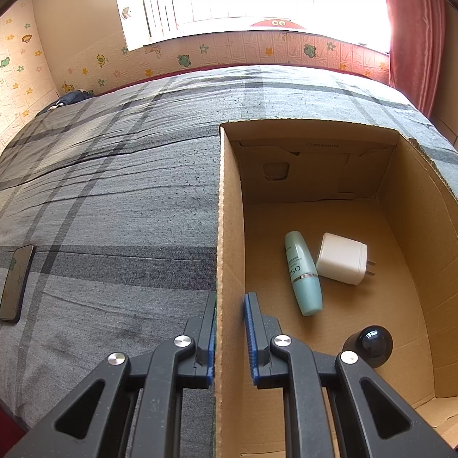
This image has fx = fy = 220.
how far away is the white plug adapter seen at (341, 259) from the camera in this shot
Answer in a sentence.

Relative to the camera, the white plug adapter seen at (341, 259) sits at a depth of 18.7 centimetres.

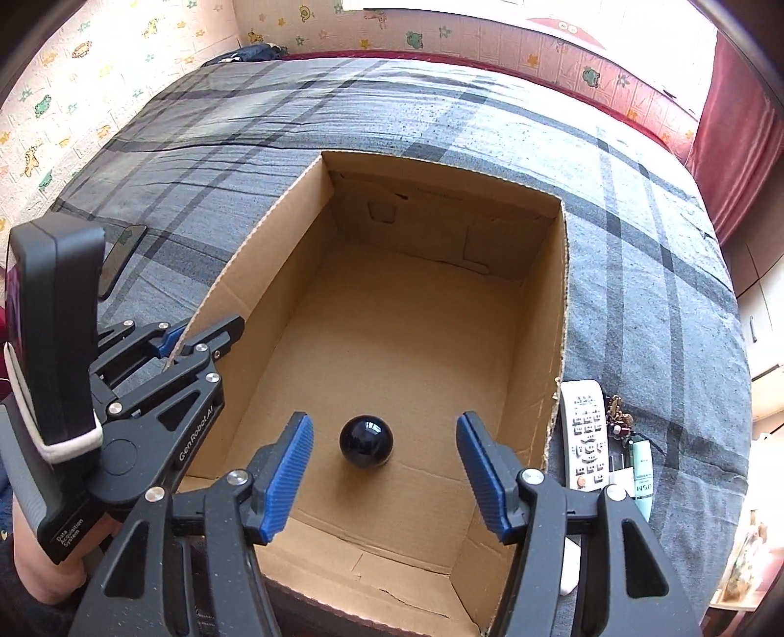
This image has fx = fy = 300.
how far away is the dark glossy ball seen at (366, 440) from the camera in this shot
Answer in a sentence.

Relative to the camera, the dark glossy ball seen at (366, 440) sits at a depth of 19.7 centimetres.

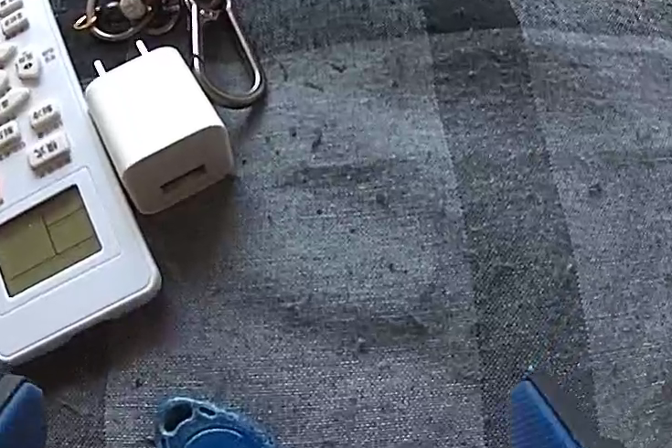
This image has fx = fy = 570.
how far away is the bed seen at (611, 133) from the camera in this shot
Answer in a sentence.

Relative to the camera, the bed seen at (611, 133) sits at a depth of 13.6 centimetres.

